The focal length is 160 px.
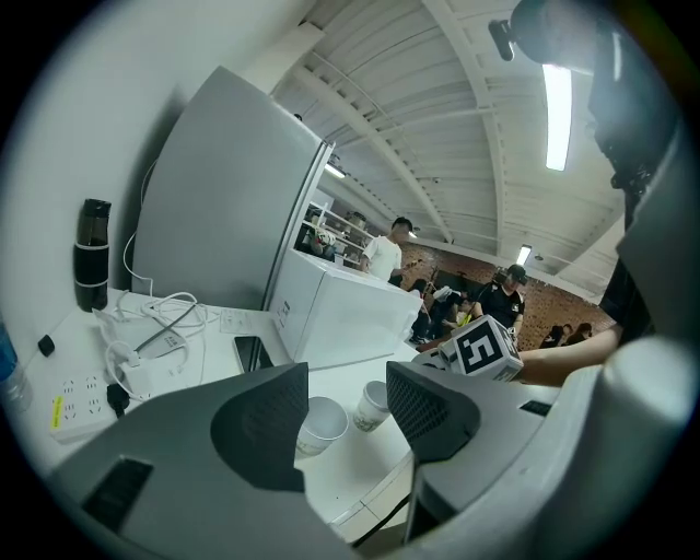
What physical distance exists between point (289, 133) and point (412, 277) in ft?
14.225

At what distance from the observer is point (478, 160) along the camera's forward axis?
1.554 meters

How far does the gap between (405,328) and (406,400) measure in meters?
0.578

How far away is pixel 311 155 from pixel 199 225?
1.617ft

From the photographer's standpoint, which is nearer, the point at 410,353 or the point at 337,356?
the point at 337,356

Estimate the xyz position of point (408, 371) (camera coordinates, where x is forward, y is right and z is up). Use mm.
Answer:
(78, 31, -47)

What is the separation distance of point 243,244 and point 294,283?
0.916ft

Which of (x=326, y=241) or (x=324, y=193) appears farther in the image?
(x=324, y=193)

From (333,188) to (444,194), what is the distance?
2.400 m

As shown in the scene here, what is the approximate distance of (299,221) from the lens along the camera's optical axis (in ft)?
2.107

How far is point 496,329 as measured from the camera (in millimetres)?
147

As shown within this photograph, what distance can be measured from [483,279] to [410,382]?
184.07 inches

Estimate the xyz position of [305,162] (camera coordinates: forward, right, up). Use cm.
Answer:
(56.9, -17.8, 47.7)

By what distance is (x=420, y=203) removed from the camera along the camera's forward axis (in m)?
3.240

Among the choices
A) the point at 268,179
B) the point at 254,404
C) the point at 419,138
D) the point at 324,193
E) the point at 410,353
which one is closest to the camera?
the point at 254,404

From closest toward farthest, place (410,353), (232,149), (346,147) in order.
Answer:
(232,149), (410,353), (346,147)

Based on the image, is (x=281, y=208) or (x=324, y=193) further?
(x=324, y=193)

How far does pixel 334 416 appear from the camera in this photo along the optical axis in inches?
8.67

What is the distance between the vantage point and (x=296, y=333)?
37.6 cm

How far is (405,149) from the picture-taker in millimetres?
2041

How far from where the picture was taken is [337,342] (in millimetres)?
397

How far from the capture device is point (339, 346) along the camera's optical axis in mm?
406

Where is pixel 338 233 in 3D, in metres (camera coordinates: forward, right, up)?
(3.659, -0.262, 1.081)
